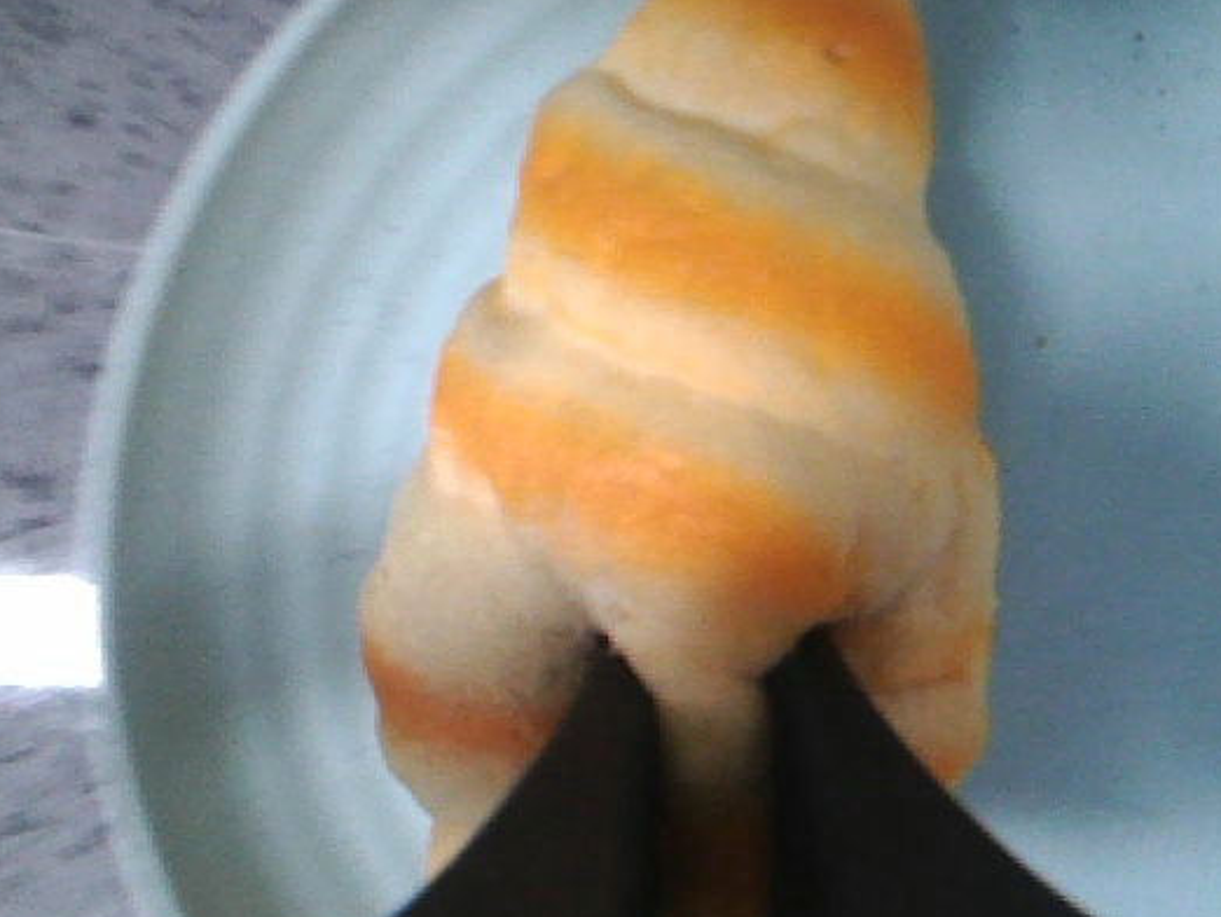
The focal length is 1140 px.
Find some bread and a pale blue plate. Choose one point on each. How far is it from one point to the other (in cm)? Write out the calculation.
Bread: pixel (712, 331), depth ~ 10.7 cm
Pale blue plate: pixel (246, 450), depth ~ 14.0 cm
Difference across the image ~ 5.8 cm
Depth difference = 14.0 - 10.7 = 3.3 cm
Straight-line distance = sqrt(difference across the image**2 + depth difference**2) = sqrt(5.8**2 + 3.3**2) = 6.7 cm
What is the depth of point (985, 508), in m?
0.127
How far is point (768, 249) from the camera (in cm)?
11.1
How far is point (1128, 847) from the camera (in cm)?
16.0
